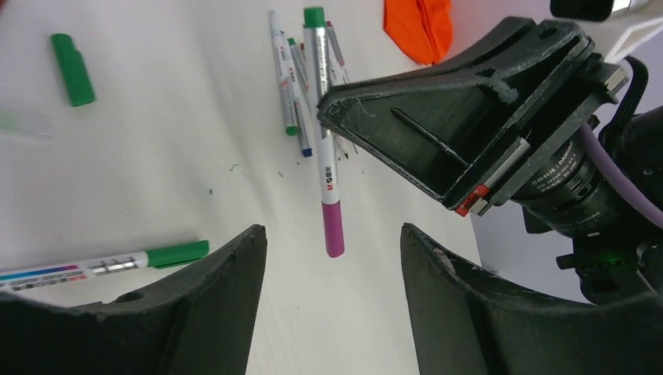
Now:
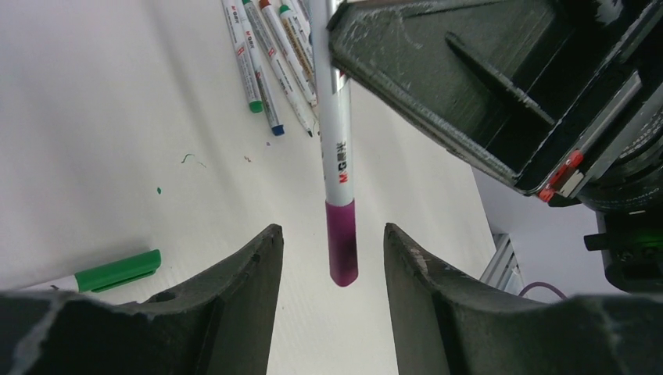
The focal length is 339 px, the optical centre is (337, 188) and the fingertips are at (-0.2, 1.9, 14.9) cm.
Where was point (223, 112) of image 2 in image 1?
[265, 133]
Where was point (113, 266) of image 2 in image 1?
[173, 249]
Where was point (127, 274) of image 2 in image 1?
[181, 257]
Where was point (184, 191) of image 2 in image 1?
[230, 194]
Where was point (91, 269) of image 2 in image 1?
[157, 248]
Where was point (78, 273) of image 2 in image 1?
[147, 251]
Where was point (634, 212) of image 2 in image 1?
[591, 234]
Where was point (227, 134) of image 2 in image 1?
[266, 152]
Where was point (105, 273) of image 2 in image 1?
[166, 254]
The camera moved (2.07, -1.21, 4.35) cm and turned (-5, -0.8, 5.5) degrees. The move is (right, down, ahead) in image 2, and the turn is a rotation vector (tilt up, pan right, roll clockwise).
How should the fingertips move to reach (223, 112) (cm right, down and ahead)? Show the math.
Match in image 1: (265, 133)
Lens distortion: small
With the camera's turn undone = (265, 133) rotated by (5, 0.8, -5.5) degrees = (262, 109)
Shift in x = 262 - 223 = 39 px
Pixels from centre = 262 - 337 = -75 px
Depth = (focal length · move right - pixels from centre · move ahead) / shift = (339 · 2.07 - (-75) · 4.35) / 39 = (701.73 - (-326.25)) / 39 = 1027.98 / 39 = 26.4 cm
Right of the camera = (x - centre x) · depth / focal length = (223 - 337) · 26.4 / 339 = -8.9 cm
Down from the camera = (y - centre y) · depth / focal length = (112 - 188) · 26.4 / 339 = -5.9 cm
Offset = (right, down, depth) - fingertips = (-8.9, -5.9, 26.4) - (-0.2, 1.9, 14.9) = (-8.7, -7.8, 11.5) cm
Between the fingers? no
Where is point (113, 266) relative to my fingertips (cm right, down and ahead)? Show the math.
Match in image 1: (173, 249)
Lens distortion: small
With the camera's turn undone = (173, 249) rotated by (5, 0.8, -5.5) degrees = (186, 233)
Shift in x = 186 - 113 = 73 px
Pixels from centre = 186 - 337 = -151 px
Depth = (focal length · move right - pixels from centre · move ahead) / shift = (339 · 2.07 - (-151) · 4.35) / 73 = (701.73 - (-656.85)) / 73 = 1358.58 / 73 = 18.6 cm
Right of the camera ≈ -12.4 cm
Down from the camera ≈ 4.4 cm
Offset = (right, down, depth) - fingertips = (-12.4, 4.4, 18.6) - (-0.2, 1.9, 14.9) = (-12.2, 2.5, 3.7) cm
Between the fingers? no
